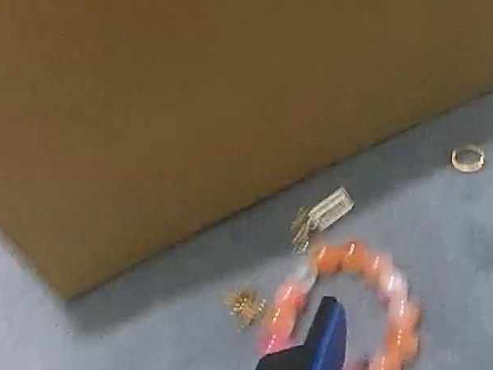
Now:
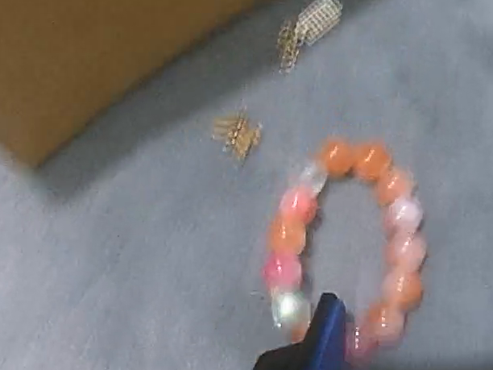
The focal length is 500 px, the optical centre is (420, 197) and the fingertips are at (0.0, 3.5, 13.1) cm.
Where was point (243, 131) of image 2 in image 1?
[249, 305]
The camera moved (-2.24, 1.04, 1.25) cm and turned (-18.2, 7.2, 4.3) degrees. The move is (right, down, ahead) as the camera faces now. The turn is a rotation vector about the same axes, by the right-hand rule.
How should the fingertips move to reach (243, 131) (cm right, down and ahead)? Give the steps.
Same point in image 1: (249, 305)
Lens distortion: noticeable, but triangulation still works here
With the camera's turn undone = (249, 305) rotated by (18.2, -7.2, -4.3) degrees = (183, 161)
Shift in x = 183 − 243 = -60 px
Pixels from centre = 183 − 420 = -237 px
Depth = (focal length × move right − pixels from centre × move ahead) ÷ shift = (500 × (-2.24) − (-237) × 1.25) ÷ (-60) = (-1120 − (-296.25)) ÷ (-60) = -823.75 ÷ (-60) = 13.7 cm
Right of the camera ≈ -5.1 cm
Down from the camera ≈ -1.9 cm
Offset = (right, down, depth) − fingertips = (-5.1, -1.9, 13.7) − (0.0, 3.5, 13.1) = (-5.1, -5.4, 0.6) cm
Between the fingers? no
